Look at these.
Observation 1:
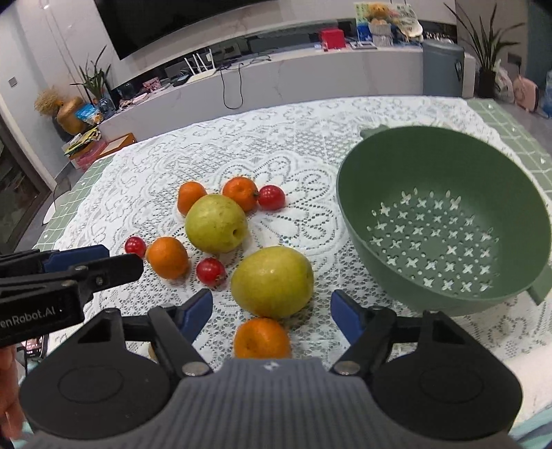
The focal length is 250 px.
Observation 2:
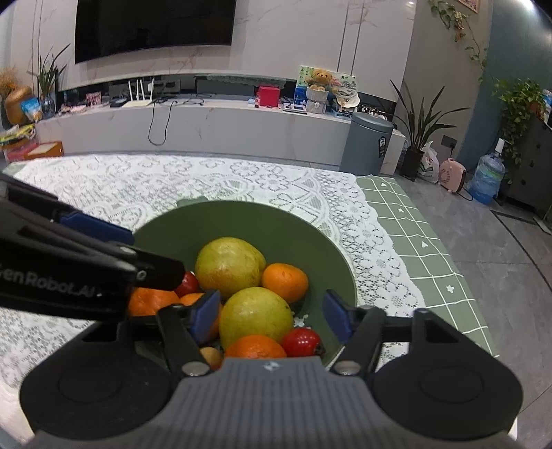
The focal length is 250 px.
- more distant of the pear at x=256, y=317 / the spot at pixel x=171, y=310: pear at x=256, y=317
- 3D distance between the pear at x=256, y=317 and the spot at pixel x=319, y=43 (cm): 174.9
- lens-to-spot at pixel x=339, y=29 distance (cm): 125.4
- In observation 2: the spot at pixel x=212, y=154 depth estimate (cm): 154.9
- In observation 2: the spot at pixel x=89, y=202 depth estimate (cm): 36.7
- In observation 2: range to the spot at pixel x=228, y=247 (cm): 23.9
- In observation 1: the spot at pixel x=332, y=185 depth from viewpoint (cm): 31.4
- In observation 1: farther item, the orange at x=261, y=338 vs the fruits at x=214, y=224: fruits
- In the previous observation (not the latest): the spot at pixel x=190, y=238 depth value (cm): 26.0
